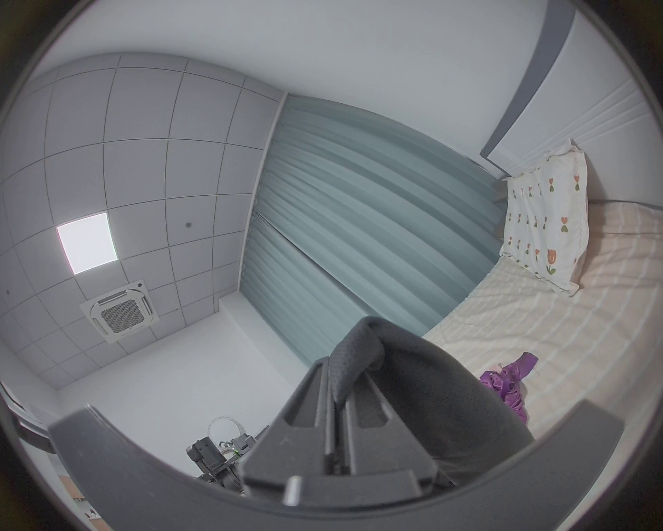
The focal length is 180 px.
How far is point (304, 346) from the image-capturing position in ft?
8.65

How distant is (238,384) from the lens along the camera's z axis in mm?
2360

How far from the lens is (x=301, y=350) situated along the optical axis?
8.952 feet

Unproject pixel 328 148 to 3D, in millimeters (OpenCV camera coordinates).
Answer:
(-19, -1130, 1547)

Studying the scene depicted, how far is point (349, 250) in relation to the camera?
68.87 inches

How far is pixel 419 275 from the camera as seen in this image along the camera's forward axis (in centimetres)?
143.6

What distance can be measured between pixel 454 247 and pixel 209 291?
3.45 meters

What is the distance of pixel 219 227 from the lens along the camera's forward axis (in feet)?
7.14

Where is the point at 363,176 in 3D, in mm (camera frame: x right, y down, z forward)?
(289, -784, 1459)

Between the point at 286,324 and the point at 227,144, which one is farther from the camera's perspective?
the point at 286,324

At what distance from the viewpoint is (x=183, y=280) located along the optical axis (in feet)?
6.99

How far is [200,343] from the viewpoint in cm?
257.9

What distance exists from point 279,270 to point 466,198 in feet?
7.42

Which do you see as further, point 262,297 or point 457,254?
point 262,297

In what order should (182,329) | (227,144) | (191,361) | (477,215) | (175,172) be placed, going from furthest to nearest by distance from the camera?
(182,329) → (191,361) → (227,144) → (175,172) → (477,215)

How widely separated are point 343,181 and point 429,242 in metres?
0.94

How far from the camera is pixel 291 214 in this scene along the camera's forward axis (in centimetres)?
203.8

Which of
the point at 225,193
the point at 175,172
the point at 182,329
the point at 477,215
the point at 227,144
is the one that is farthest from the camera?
the point at 182,329

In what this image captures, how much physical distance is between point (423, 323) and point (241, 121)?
276.2 cm

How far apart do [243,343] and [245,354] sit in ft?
0.68

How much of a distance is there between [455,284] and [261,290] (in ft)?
8.85

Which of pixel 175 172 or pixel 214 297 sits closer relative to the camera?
pixel 175 172

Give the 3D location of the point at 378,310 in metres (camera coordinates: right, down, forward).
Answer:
(0.486, 0.457, 1.746)
